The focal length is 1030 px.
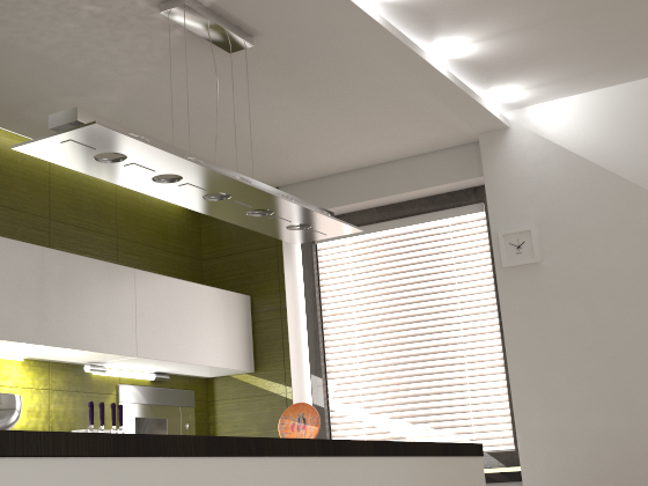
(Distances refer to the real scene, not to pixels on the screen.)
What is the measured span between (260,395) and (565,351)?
173cm

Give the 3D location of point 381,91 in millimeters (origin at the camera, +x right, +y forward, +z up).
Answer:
(254, 4585, 675)

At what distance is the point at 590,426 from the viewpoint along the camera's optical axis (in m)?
4.79

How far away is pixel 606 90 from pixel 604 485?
1.82 m

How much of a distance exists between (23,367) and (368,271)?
2.02 m

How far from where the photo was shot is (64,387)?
192 inches

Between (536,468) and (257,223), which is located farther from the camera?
(536,468)

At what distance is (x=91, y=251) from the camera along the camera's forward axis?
5.21 metres

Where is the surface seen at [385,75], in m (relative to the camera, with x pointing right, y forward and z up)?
(0.26, 4.41, 0.72)

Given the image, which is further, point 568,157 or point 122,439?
point 568,157

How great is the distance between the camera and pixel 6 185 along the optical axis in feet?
15.5

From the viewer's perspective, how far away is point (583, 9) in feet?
13.6

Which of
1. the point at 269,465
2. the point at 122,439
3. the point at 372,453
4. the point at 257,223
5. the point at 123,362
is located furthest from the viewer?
the point at 123,362

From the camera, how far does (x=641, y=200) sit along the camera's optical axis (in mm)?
4845

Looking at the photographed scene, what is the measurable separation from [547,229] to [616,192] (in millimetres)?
358

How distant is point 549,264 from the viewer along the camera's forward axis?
5.00 meters

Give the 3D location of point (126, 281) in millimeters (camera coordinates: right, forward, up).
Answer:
(-947, 4886, -186)

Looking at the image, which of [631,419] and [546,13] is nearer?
[546,13]

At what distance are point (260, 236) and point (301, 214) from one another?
2.05 meters

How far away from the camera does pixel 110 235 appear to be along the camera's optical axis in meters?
5.37

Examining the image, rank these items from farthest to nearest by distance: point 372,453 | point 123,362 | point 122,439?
point 123,362
point 372,453
point 122,439

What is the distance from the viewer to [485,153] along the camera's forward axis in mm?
5242

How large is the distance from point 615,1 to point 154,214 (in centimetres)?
279
